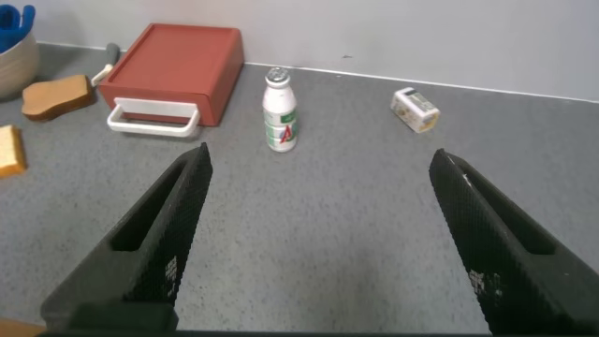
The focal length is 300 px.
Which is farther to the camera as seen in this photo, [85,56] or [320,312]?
[85,56]

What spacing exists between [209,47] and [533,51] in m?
0.610

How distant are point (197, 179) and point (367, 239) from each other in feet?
1.161

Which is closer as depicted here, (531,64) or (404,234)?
(404,234)

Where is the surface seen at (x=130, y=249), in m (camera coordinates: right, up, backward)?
(-0.045, -0.021, -0.081)

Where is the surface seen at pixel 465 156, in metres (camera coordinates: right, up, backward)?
(0.287, 0.026, -0.515)

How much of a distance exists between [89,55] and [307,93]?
524 millimetres

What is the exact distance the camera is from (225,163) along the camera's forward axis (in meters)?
0.506

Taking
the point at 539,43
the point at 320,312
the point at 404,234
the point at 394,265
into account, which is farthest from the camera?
the point at 539,43

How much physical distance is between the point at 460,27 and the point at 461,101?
138 millimetres

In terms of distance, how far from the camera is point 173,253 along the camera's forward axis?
3.44 inches

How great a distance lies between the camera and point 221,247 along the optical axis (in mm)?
418

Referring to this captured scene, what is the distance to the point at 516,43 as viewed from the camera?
55.4 centimetres

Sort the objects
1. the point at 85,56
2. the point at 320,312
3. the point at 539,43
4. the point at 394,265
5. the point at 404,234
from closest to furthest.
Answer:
the point at 320,312, the point at 394,265, the point at 404,234, the point at 539,43, the point at 85,56

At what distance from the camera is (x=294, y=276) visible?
15.45 inches

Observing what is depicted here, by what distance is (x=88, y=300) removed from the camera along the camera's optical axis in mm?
63

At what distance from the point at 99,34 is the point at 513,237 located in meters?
0.860

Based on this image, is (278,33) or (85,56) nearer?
(278,33)

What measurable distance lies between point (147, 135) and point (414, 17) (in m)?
0.529

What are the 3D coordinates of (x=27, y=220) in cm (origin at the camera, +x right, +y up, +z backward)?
(-39.8, -7.2, -44.3)

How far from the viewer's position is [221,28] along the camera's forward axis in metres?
0.624

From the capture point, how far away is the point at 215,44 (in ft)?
1.928

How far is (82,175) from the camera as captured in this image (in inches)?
19.39
